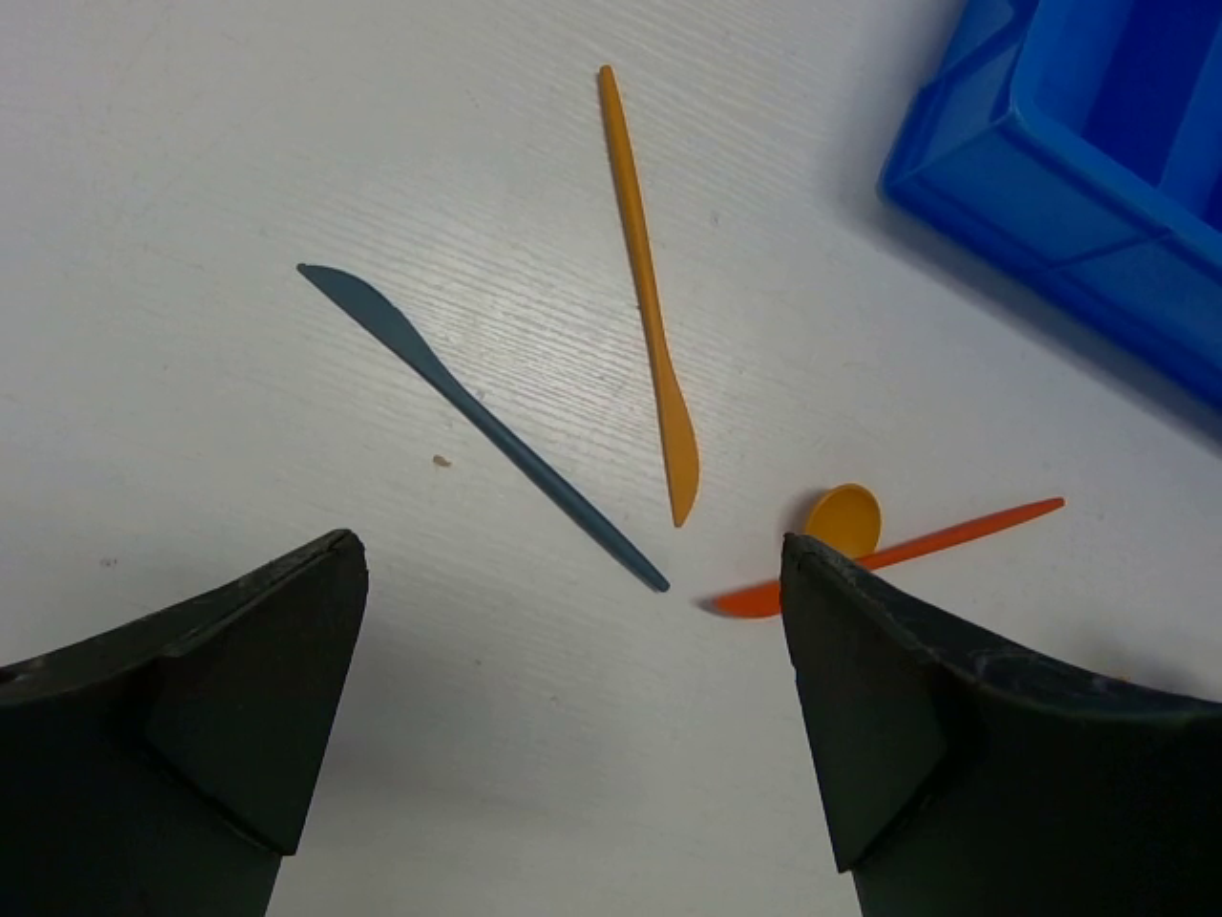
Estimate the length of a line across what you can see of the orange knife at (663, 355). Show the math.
Real span ≈ 18.6 cm
Edge pixels: (612, 68), (691, 513)
Span in the image = √((691 - 612)² + (513 - 68)²) = 452 px
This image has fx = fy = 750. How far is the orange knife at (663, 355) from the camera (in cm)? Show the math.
Depth = focal length × real span / span in the image = 750 × 18.6 / 452 = 30.9 cm
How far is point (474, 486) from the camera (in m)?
0.293
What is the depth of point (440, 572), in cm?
28.9
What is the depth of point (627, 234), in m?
0.307
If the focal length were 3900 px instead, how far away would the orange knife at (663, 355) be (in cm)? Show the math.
Depth = focal length × real span / span in the image = 3900 × 18.6 / 452 = 160.5 cm
